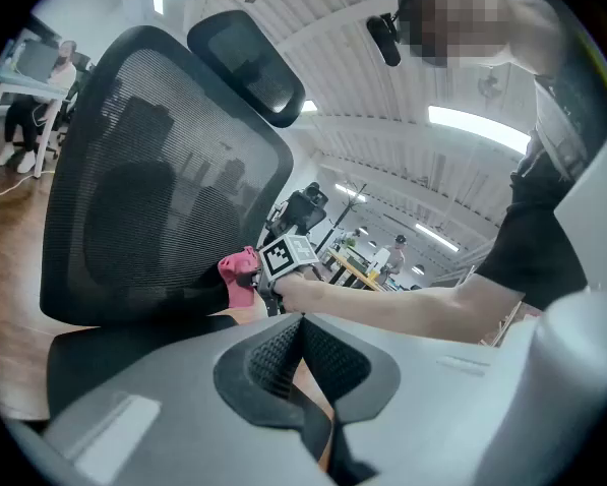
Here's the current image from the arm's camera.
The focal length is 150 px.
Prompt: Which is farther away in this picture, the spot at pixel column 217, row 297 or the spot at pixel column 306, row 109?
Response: the spot at pixel column 306, row 109

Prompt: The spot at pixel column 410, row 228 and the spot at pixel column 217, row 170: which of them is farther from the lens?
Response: the spot at pixel column 410, row 228

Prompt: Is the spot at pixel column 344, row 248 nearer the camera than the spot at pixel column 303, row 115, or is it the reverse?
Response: the spot at pixel column 344, row 248

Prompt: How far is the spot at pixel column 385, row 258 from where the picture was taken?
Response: 1.44 metres

